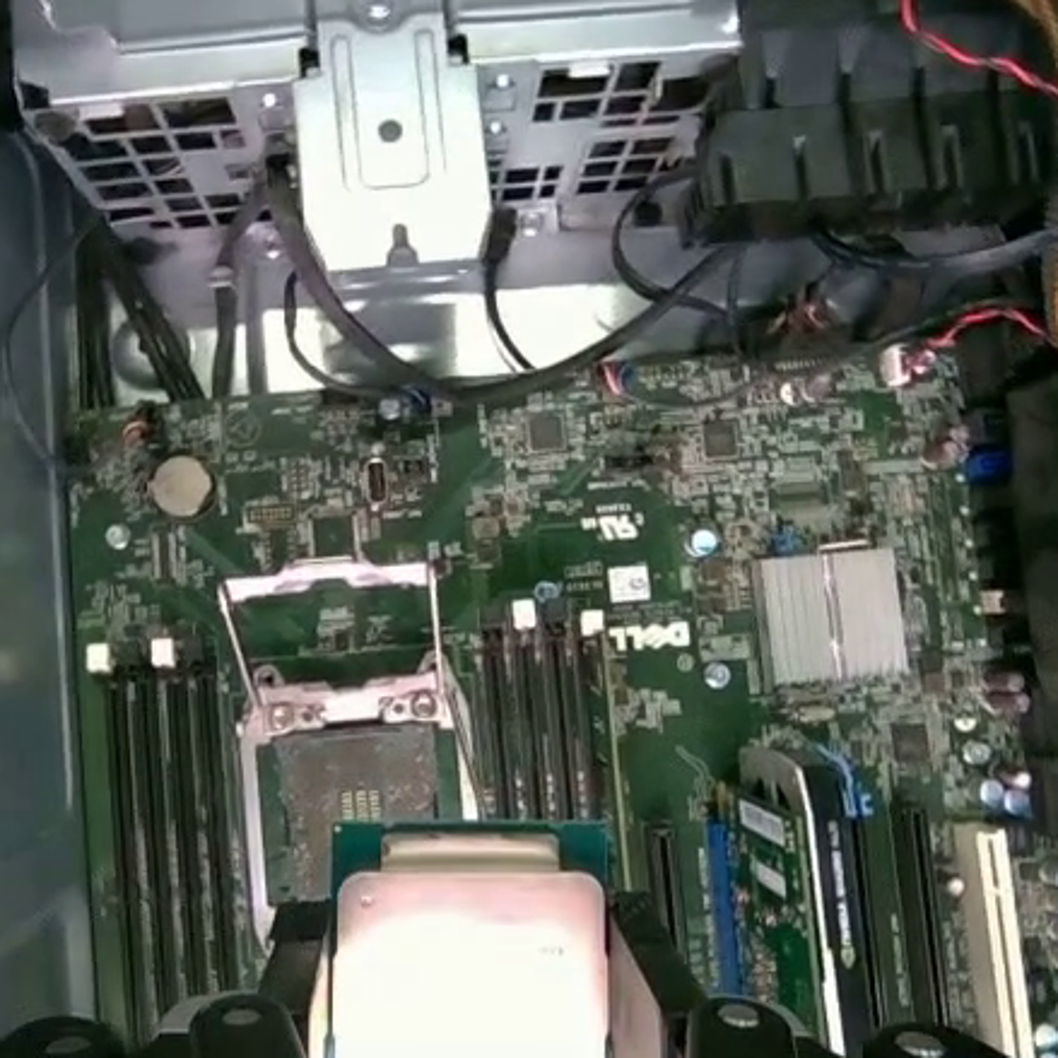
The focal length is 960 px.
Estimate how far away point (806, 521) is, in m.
0.32
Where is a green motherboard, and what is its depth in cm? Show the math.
Location: (678, 586)
Edges: (83, 751), (988, 704)
Apparent size = √((988 - 83)² + (751 - 704)²) = 906 px
Real size ≈ 29.9 cm
Distance = focal length × real size / apparent size = 960 × 29.9 / 906 = 31.7 cm
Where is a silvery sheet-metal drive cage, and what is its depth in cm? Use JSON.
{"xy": [437, 92], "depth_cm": 24.8}
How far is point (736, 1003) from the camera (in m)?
0.11
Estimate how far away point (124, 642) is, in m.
0.32
